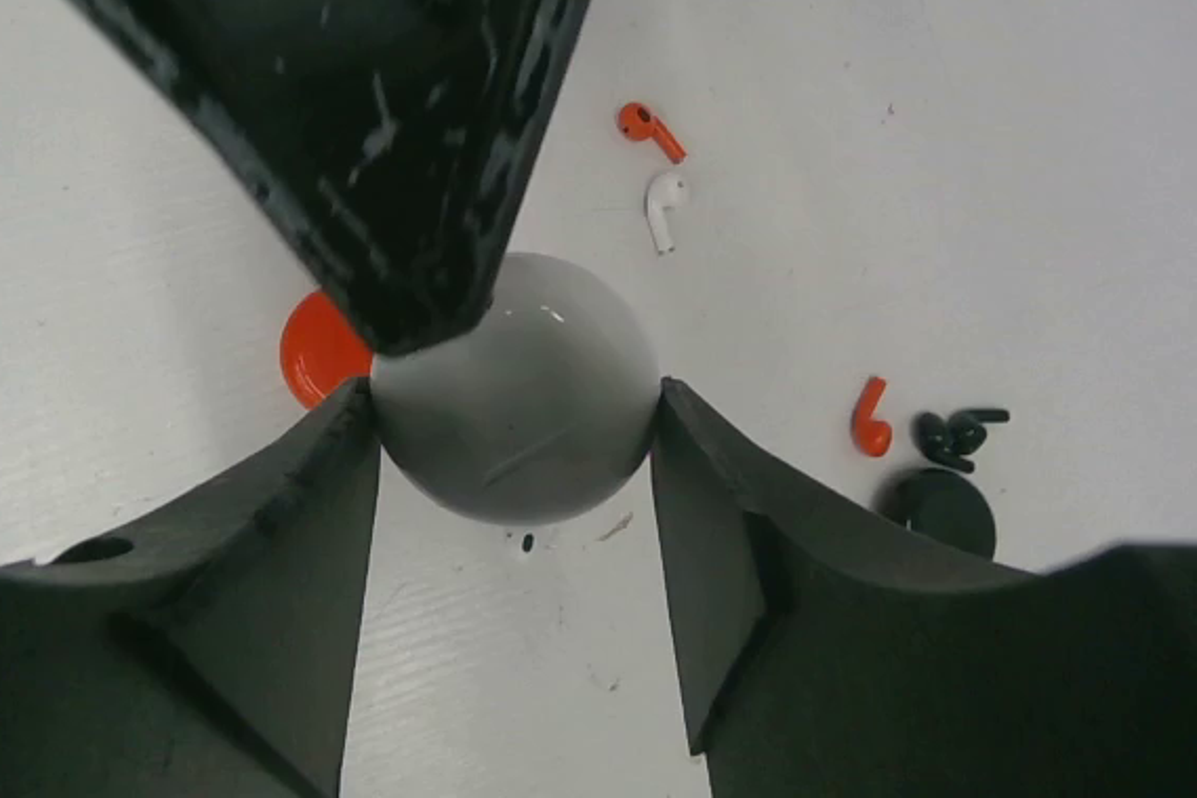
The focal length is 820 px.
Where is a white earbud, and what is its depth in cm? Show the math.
Pixel: (661, 205)
Opposite edges: (666, 171), (666, 253)
Size in pixels = 253 - 171 = 82 px
Actual size ~ 3.3 cm
Depth = focal length * actual size / size in pixels = 820 * 3.3 / 82 = 33.0 cm
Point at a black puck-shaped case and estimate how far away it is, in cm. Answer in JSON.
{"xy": [935, 516], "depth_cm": 31.7}
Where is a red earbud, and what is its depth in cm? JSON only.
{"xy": [646, 125], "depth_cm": 32.3}
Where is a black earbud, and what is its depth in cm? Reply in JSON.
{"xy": [962, 430], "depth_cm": 33.7}
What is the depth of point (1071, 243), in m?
0.371
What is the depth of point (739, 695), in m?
0.091
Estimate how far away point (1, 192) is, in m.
0.273
